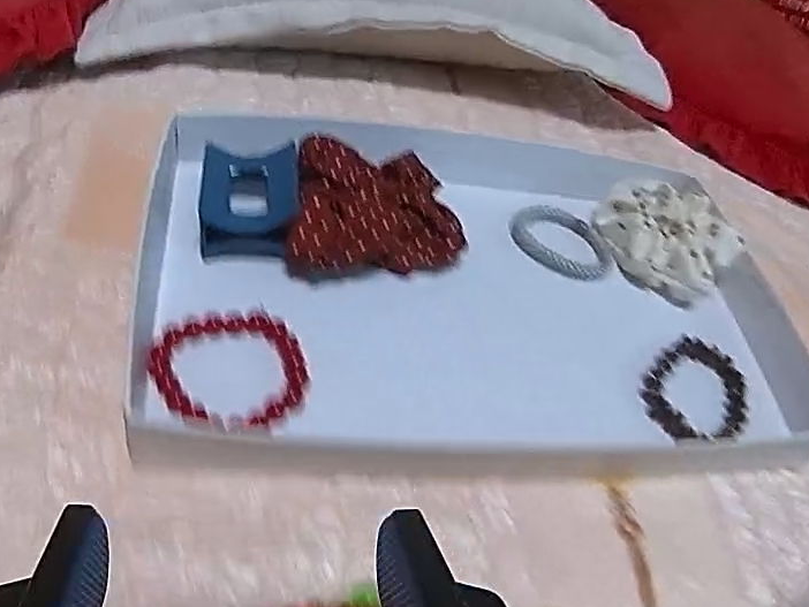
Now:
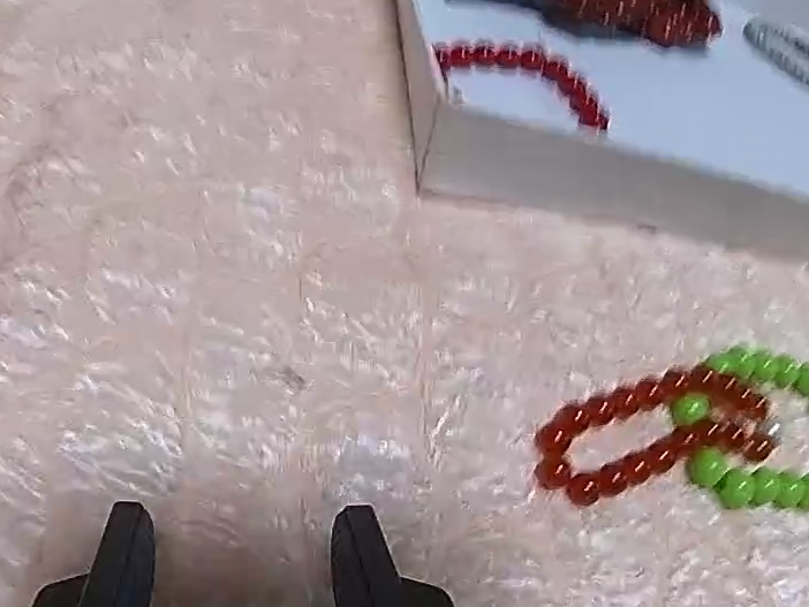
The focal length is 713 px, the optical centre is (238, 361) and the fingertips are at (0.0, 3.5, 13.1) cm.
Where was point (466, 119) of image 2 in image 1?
[145, 431]
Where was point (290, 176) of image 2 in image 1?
[37, 462]
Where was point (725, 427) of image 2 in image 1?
out of view
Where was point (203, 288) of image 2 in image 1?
out of view
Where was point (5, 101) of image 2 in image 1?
out of view
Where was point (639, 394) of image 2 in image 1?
out of view
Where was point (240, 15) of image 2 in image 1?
[24, 303]
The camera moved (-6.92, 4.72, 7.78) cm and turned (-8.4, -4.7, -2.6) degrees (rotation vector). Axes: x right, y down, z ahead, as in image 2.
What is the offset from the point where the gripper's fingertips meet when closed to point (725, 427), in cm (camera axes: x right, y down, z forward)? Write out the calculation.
Same point in image 1: out of view, so can't triangulate
Depth by eye ≈ 14.8 cm
Right of the camera ≈ 12.2 cm
Down from the camera ≈ 1.7 cm
From the fingertips = (right, down, depth) - fingertips = (12.2, 1.7, 14.8) - (0.0, 3.5, 13.1) = (12.2, -1.8, 1.7) cm
Would the fingertips close on that exact spot? no
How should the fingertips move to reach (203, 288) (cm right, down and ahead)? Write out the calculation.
Same point in image 1: out of view, so can't triangulate
Depth by eye ≈ 16.9 cm
Right of the camera = (x - centre x) * depth / focal length = (203 - 238) * 16.9 / 713 = -0.8 cm
Down from the camera = (y - centre y) * depth / focal length = (288 - 361) * 16.9 / 713 = -1.7 cm
From the fingertips = (right, down, depth) - fingertips = (-0.8, -1.7, 16.9) - (0.0, 3.5, 13.1) = (-0.8, -5.2, 3.8) cm
Would the fingertips close on that exact spot? no
